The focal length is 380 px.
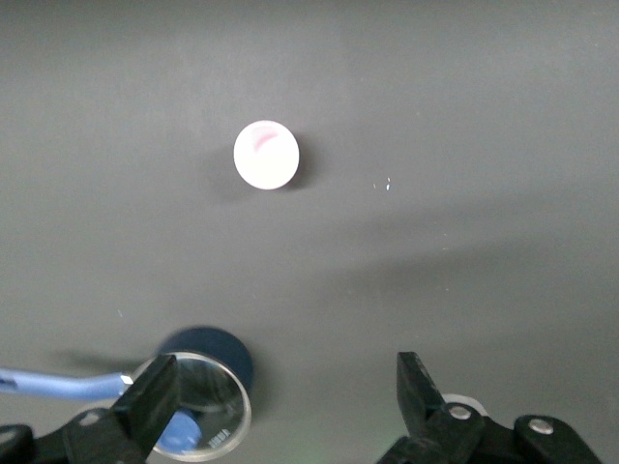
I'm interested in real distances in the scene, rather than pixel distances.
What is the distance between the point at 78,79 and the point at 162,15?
14.0 cm

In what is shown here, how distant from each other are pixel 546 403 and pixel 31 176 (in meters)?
0.873

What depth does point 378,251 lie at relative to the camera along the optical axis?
1.815 feet

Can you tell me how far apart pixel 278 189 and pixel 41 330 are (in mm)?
437

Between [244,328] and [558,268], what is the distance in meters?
0.487

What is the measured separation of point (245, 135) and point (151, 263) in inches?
10.01

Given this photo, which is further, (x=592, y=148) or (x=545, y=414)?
(x=545, y=414)

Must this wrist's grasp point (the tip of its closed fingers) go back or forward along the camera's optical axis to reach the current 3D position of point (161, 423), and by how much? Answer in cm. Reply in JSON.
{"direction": "back", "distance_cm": 3.1}

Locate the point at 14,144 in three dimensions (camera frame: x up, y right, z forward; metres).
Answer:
(0.126, -0.410, 0.512)

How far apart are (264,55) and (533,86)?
35.9 centimetres

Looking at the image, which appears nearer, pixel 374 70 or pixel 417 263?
pixel 374 70

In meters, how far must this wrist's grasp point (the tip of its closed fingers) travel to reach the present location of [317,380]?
0.476

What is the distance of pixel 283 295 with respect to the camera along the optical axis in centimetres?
57.0

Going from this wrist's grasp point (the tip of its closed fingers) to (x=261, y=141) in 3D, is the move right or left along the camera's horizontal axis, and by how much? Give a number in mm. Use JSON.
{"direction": "left", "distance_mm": 52}

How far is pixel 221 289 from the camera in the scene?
1.861 ft

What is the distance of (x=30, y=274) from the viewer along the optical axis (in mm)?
560

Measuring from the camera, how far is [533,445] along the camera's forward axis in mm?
91

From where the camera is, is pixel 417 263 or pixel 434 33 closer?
pixel 434 33

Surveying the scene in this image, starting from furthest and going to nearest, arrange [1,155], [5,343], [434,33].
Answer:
[5,343]
[1,155]
[434,33]

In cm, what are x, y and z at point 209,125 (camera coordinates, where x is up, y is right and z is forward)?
(15.1, -14.0, 50.7)

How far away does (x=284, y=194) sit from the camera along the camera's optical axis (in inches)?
20.95

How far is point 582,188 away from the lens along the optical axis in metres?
0.531

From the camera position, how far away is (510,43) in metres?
0.482

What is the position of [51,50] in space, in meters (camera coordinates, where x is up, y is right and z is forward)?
(0.241, -0.339, 0.483)

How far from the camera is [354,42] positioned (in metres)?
0.482

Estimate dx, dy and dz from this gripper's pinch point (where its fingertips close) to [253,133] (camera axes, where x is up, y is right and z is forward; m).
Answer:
(0.184, -0.059, 0.280)

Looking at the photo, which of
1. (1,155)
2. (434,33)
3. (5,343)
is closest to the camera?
(434,33)
